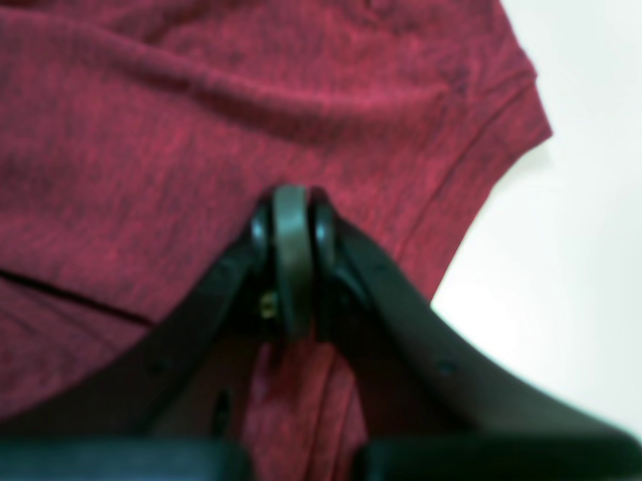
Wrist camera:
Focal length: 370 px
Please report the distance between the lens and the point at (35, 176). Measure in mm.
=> 108 mm
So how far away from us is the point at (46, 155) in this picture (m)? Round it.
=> 0.11 m
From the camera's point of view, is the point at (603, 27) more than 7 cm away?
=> yes
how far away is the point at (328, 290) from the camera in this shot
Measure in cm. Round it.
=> 9 cm
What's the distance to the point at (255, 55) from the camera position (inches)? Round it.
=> 5 in
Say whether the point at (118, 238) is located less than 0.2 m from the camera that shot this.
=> yes
